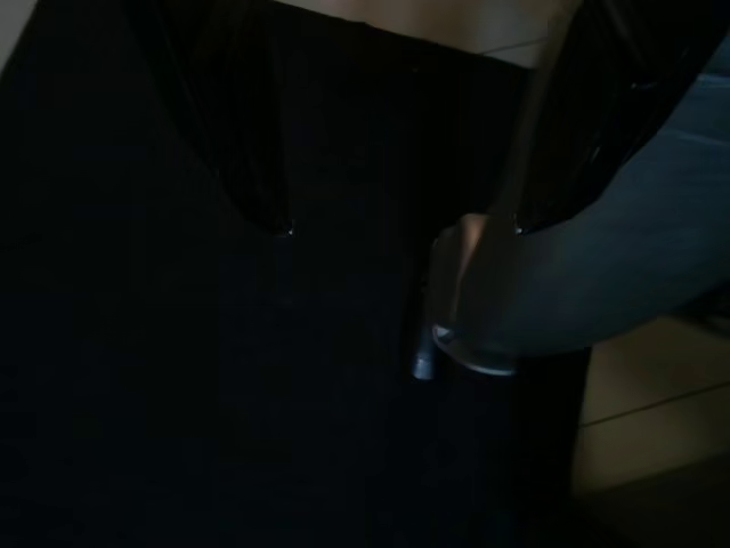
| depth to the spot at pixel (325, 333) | 569 mm. |
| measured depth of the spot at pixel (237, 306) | 573 mm. |
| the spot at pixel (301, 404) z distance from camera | 536 mm. |
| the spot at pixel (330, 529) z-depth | 506 mm. |
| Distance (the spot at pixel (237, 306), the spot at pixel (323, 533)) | 284 mm. |
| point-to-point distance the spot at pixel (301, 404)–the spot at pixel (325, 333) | 90 mm. |
